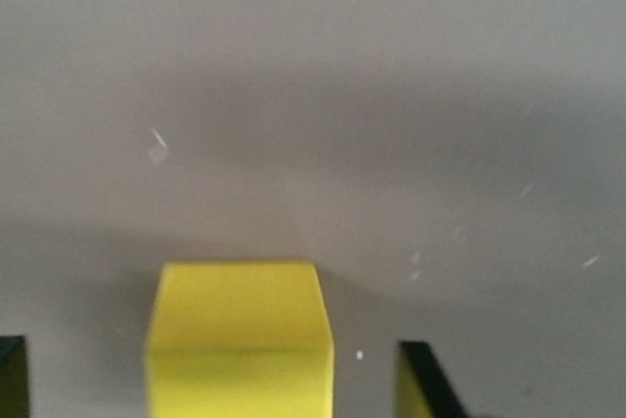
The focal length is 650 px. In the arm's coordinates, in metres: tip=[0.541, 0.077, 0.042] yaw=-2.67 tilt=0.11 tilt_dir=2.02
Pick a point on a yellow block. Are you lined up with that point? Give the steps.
Yellow block: pixel (241, 353)
Spot straight below the gripper: (219, 351)
Error right in the image ≈ 0.006 m
Error up in the image ≈ 0.000 m
Image right, in the arm's axes = (cos(yaw), sin(yaw)) = (cos(-2.67), sin(-2.67)) = (-0.891, -0.454)
Image up, in the arm's axes = (-sin(yaw), cos(yaw)) = (0.454, -0.891)
Move = error right * image right + error up * image up = 0.006 * (-0.891, -0.454) + 0.000 * (0.454, -0.891) = (-0.005, -0.003) m
New position = tip + move = (0.541, 0.077) + (-0.005, -0.003) = (0.536, 0.074) m
Distance to move = sqrt((-0.005)^2 + (-0.003)^2) = 0.006 m
Lined up (within 0.02 m)? 0.006 < 0.02, so yes
